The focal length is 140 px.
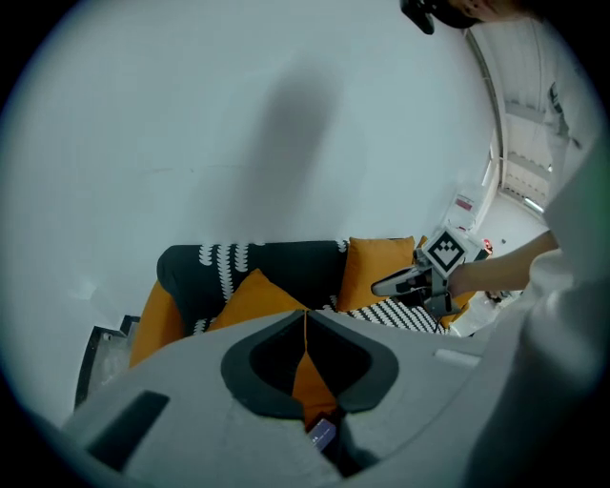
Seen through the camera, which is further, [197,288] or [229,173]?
[197,288]

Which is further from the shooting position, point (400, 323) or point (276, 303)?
point (400, 323)

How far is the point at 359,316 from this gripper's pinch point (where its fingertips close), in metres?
0.703

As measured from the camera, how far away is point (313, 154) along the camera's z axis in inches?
18.06

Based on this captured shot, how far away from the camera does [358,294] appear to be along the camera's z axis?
0.640 metres

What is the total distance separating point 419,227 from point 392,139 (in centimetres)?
82.2

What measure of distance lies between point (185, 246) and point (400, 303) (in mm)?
1158

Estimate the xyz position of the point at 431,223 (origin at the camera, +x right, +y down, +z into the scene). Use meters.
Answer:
(1.159, -0.165, 1.069)

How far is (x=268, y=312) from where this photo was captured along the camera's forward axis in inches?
16.00

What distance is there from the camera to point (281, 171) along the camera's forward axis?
1.490 ft

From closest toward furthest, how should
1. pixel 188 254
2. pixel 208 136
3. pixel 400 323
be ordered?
pixel 208 136 → pixel 188 254 → pixel 400 323

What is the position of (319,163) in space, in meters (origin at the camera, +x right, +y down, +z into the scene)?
(0.053, -0.284, 0.484)

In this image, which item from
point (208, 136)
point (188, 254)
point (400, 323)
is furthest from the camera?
point (400, 323)

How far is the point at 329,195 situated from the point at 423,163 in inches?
26.70

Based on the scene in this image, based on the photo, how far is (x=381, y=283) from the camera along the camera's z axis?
26.9 centimetres

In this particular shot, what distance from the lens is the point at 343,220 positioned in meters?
0.671

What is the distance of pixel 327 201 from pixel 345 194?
91 mm

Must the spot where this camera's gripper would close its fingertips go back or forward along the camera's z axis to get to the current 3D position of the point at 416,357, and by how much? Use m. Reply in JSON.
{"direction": "back", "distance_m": 0.067}

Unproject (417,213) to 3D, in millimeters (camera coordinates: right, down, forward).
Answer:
(833, -203, 895)

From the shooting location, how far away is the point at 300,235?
2.060 feet

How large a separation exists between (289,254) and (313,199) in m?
0.243

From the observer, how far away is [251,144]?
376 millimetres

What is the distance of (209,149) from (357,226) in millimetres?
712

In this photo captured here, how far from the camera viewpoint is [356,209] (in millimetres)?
661

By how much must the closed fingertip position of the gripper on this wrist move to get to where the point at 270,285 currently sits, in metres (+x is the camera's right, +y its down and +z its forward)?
(-0.133, 0.104, 0.382)

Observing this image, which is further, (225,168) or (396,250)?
(396,250)

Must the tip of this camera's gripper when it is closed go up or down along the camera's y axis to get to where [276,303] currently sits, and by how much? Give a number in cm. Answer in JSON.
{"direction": "down", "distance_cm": 14.4}
